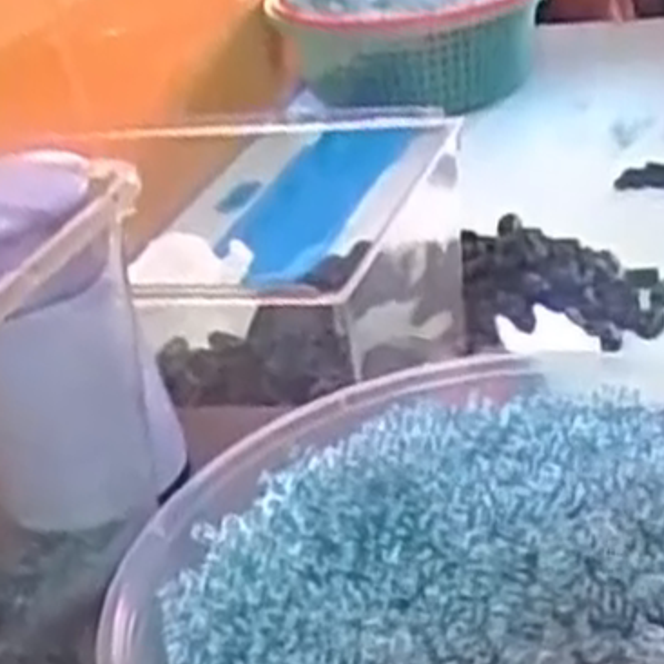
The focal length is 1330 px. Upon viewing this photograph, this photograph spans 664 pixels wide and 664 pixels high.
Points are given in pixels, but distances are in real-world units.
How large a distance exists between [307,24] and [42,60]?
0.230 metres

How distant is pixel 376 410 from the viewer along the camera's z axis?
1.577 feet

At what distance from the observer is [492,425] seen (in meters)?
0.462

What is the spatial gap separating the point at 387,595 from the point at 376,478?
4.5 cm

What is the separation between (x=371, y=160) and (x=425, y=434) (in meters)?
0.540

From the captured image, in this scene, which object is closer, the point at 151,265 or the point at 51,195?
the point at 51,195

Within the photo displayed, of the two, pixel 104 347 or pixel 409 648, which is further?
pixel 104 347

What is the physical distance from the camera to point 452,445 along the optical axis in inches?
17.89

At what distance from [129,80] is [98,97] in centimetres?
2.6

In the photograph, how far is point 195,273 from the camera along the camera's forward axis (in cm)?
89.8

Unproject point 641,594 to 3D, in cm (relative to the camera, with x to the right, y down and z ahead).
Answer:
(9.3, 7.9, 39.1)

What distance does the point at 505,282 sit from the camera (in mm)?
839

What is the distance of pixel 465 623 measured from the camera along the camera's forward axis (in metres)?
0.401

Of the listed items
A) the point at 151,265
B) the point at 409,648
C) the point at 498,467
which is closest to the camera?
the point at 409,648

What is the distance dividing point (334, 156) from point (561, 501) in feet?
1.936

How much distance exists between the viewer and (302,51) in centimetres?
115.6

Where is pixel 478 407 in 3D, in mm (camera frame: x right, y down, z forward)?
(52, 27, 471)

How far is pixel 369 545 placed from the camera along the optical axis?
435mm

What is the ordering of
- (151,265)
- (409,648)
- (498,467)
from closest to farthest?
(409,648) < (498,467) < (151,265)

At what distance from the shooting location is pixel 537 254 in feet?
2.770

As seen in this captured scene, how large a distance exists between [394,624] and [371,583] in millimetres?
20

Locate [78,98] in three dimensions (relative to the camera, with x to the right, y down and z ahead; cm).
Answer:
(-18.1, -16.7, 102.0)
